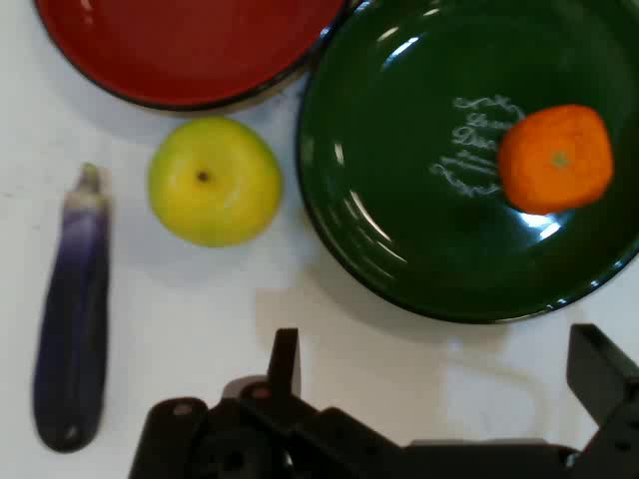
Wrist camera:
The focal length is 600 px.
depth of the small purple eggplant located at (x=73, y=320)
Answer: approximately 436 mm
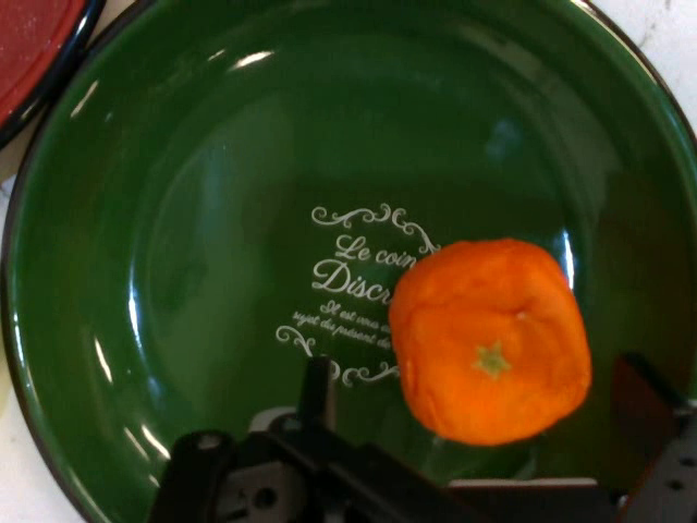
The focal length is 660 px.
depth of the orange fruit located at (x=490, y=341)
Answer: approximately 186 mm
